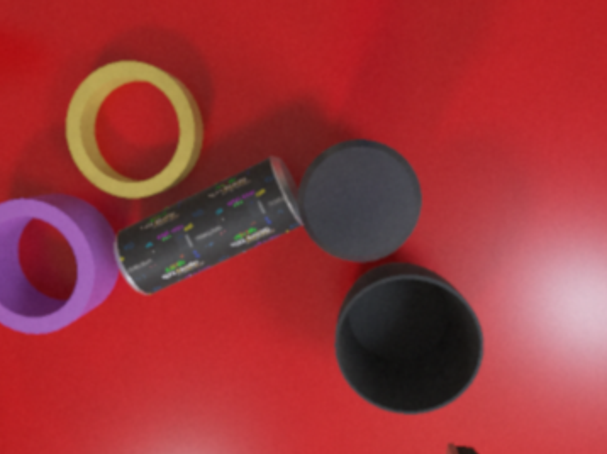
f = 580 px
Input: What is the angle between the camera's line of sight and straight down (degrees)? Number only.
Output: 9
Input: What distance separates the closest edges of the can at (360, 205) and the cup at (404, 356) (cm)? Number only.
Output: 2.1
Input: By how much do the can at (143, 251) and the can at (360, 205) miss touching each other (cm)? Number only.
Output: 0.6
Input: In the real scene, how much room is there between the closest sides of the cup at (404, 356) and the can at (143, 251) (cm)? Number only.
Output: 5.4
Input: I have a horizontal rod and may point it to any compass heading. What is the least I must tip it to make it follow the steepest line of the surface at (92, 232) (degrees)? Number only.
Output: 89
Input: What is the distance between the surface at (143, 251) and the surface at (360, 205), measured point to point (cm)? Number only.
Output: 16.7
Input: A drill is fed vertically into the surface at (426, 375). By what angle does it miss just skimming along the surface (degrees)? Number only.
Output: 7
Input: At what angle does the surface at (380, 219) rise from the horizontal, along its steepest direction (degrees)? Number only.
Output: 0
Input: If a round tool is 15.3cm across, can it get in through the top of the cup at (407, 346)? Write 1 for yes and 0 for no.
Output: 0
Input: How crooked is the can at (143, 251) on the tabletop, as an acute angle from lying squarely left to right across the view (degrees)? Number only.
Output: 25
